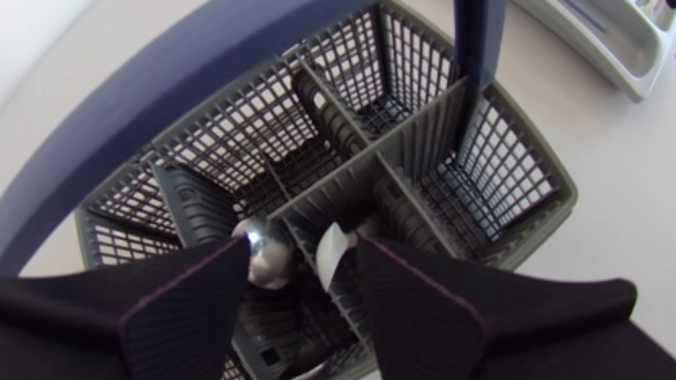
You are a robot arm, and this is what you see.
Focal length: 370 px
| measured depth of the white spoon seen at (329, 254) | 6 inches |
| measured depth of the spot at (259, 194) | 10 inches |
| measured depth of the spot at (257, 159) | 10 inches |
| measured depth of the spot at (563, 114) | 10 inches |
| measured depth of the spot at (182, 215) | 7 inches |
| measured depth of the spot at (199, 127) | 7 inches |
